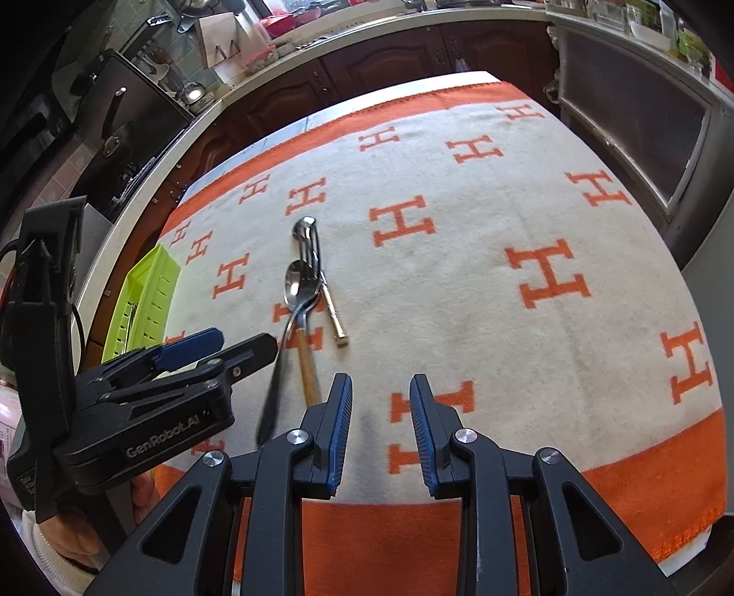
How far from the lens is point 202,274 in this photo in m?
0.282

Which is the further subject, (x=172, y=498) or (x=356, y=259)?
(x=356, y=259)

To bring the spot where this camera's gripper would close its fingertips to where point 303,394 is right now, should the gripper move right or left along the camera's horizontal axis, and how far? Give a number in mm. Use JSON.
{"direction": "left", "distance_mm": 51}

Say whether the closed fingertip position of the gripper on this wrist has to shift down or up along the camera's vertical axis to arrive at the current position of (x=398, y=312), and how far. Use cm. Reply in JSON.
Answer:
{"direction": "up", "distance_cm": 3.8}

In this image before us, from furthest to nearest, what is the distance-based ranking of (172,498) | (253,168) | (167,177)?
(167,177)
(253,168)
(172,498)

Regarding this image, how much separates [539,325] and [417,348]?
73mm

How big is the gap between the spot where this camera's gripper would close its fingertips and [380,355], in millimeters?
41

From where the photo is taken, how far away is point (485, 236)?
0.591 feet

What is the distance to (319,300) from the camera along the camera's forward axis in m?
0.202

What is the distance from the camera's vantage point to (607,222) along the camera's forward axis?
0.150 meters

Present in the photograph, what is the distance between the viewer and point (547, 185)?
7.15 inches

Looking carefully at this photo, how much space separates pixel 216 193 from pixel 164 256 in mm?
161

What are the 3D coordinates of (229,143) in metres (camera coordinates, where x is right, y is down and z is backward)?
(-0.494, -0.565, -0.698)

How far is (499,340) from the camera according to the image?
148 mm

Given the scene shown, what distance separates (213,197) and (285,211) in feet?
0.737

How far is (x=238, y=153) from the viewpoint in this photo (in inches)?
18.15

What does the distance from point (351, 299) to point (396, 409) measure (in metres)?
0.082

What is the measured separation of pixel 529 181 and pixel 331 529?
0.286 metres

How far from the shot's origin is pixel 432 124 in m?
0.266

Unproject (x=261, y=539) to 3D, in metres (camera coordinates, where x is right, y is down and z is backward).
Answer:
(-0.025, 0.048, -0.042)

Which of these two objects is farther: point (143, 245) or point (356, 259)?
point (143, 245)

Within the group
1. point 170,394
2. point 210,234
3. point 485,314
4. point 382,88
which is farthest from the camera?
point 382,88

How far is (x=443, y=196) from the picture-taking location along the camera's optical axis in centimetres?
20.8

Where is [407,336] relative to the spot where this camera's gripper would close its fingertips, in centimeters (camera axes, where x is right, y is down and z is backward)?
(1.5, -2.4, -3.9)

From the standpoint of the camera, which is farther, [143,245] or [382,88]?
[382,88]

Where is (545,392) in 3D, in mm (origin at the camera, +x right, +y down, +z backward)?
(88, 41, -126)

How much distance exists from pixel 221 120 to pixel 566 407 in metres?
1.057
